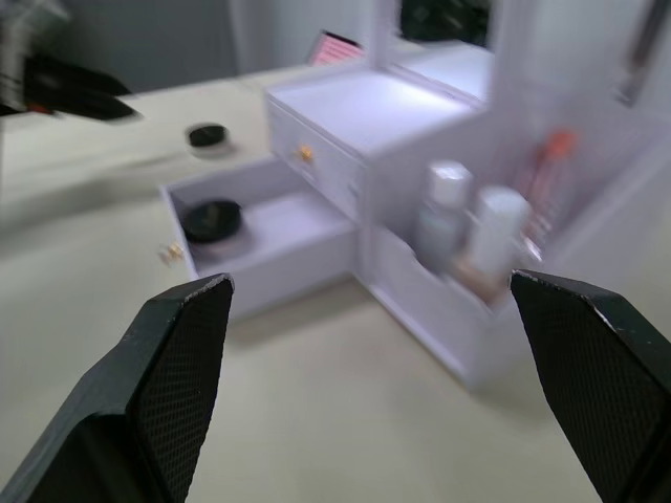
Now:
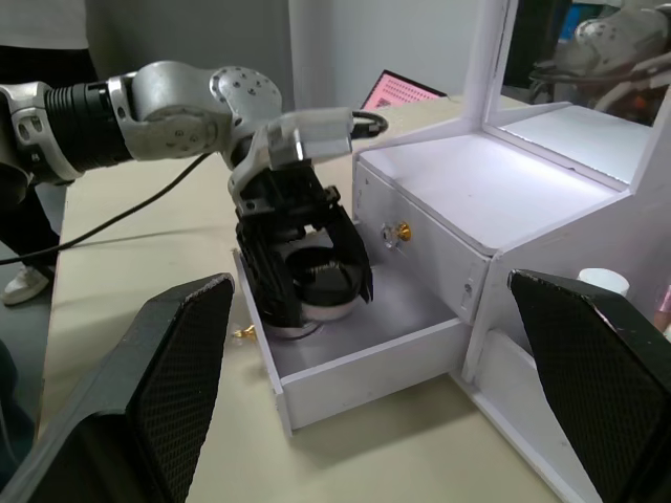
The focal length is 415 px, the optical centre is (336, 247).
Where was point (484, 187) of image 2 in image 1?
[372, 112]
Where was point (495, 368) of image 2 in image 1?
[383, 259]
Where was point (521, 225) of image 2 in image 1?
[395, 138]
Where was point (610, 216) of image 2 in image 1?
[469, 128]
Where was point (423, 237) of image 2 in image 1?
[320, 157]
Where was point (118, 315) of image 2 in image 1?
[57, 254]
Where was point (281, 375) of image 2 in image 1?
hidden
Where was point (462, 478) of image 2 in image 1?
[359, 347]
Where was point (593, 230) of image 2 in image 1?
[455, 139]
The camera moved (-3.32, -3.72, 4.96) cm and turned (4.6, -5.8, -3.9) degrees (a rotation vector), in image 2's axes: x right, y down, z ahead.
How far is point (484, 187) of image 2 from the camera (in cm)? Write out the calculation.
Same point in image 1: (372, 112)
Lens distortion: small
Without the rotation = (372, 112) rotated by (-4.6, 5.8, 3.9) degrees = (422, 150)
Parallax in x = 422 - 484 = -62 px
Pixels from centre = 422 - 336 = 86 px
Depth = (focal length × move right - pixels from centre × move ahead) / parallax = (415 × (-3.32) - 86 × 4.96) / (-62) = (-1377.8 - 426.56) / (-62) = -1804.36 / (-62) = 29.1 cm
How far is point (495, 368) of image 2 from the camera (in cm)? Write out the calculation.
Same point in image 1: (383, 259)
Lens distortion: small
Without the rotation = (383, 259) rotated by (-4.6, 5.8, 3.9) degrees = (424, 298)
Parallax in x = 424 - 495 = -71 px
Pixels from centre = 424 - 336 = 88 px
Depth = (focal length × move right - pixels from centre × move ahead) / parallax = (415 × (-3.32) - 88 × 4.96) / (-71) = (-1377.8 - 436.48) / (-71) = -1814.28 / (-71) = 25.6 cm
